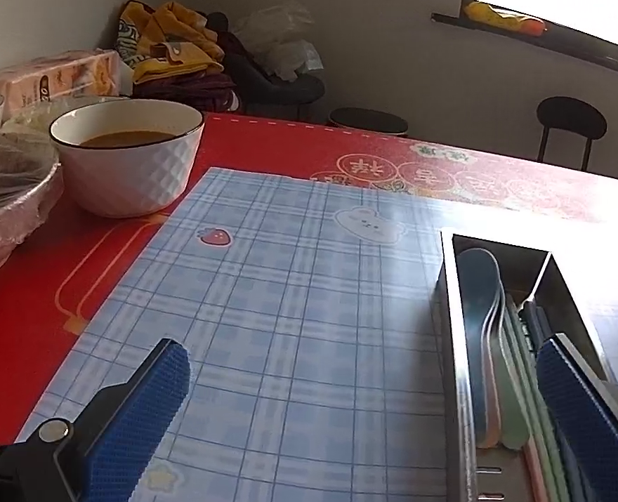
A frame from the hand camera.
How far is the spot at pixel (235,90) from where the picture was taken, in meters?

About 0.977m

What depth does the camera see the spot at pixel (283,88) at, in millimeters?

About 1012mm

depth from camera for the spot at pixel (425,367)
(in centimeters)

About 24.5cm

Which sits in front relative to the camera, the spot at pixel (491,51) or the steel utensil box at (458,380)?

The steel utensil box at (458,380)

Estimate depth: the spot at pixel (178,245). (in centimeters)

About 32.9cm

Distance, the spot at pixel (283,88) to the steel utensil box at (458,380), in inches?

About 37.6in

